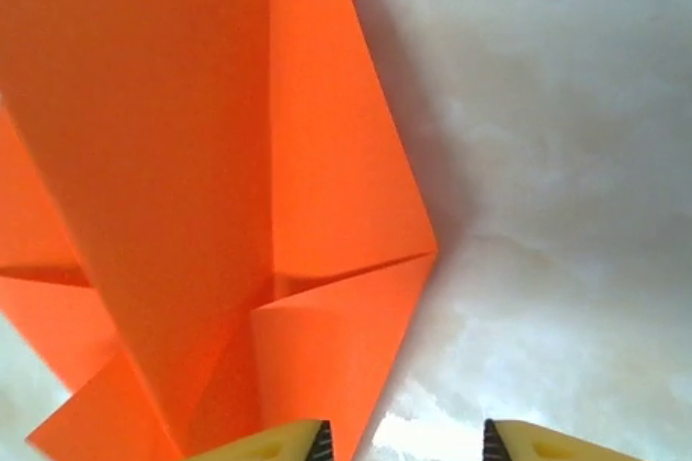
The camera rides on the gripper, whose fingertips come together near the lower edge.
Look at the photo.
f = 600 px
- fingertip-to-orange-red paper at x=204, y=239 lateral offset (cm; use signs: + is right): -4.9
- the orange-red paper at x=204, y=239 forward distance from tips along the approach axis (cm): 6.1
